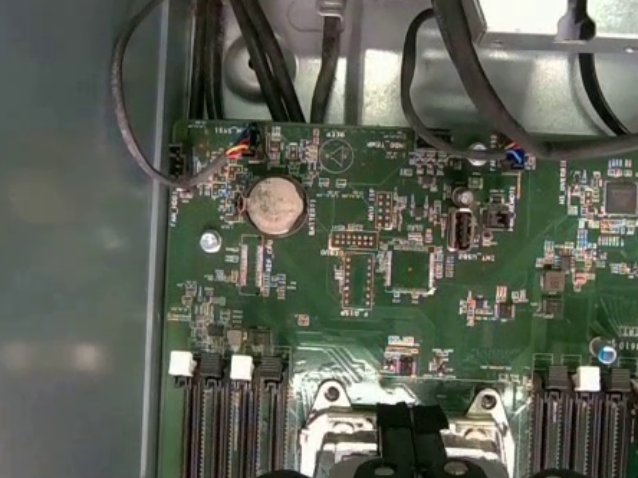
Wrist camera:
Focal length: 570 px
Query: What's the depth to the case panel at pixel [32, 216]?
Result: 13.9 cm
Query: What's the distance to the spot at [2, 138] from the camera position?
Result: 12.6 cm
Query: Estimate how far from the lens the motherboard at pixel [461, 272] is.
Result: 20.0 cm
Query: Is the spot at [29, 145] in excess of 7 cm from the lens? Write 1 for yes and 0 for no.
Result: 1
